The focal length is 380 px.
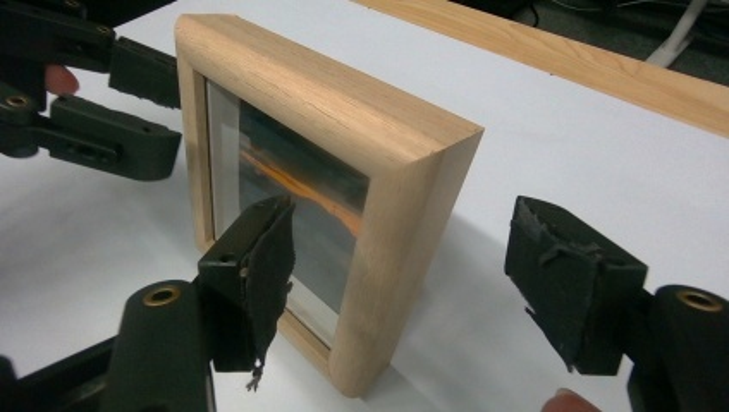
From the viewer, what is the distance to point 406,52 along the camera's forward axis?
1.095ft

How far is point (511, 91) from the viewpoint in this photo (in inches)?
11.38

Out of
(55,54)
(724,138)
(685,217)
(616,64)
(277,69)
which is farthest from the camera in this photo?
(616,64)

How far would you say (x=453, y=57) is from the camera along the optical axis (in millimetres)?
323

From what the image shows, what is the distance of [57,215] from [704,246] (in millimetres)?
387

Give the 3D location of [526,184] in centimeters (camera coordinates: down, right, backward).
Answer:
(-1.3, 10.2, -23.3)

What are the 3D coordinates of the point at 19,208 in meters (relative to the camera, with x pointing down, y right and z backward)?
(0.002, -0.232, -0.250)

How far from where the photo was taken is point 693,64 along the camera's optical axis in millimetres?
1294

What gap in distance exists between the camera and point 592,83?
0.32 meters

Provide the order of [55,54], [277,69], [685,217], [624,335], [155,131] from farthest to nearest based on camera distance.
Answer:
[685,217], [55,54], [155,131], [277,69], [624,335]

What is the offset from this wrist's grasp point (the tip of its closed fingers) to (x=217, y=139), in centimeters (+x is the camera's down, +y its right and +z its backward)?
(-3.4, -6.9, -4.0)

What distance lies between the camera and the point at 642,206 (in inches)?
8.53

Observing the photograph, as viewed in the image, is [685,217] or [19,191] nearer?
[685,217]

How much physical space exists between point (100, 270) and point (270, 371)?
12.4cm

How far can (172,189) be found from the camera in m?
0.25

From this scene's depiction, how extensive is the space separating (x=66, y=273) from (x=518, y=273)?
24.8 cm

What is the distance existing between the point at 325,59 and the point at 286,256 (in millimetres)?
67

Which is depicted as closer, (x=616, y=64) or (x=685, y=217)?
(x=685, y=217)

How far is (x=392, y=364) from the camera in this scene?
173mm

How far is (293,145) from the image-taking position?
117 millimetres

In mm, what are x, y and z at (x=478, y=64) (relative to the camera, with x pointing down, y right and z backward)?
(-119, 97, -314)

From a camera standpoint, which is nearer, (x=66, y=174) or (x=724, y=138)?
(x=724, y=138)

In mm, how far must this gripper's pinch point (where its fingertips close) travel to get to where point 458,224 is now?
115

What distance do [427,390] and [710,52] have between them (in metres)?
1.79

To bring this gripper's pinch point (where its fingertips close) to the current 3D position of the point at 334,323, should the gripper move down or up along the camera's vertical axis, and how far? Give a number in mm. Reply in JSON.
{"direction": "down", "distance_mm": 38}

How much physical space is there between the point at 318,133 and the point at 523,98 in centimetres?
24.1

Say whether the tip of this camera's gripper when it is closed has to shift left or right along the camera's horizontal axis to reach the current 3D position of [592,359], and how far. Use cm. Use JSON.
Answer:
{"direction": "right", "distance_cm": 3.4}
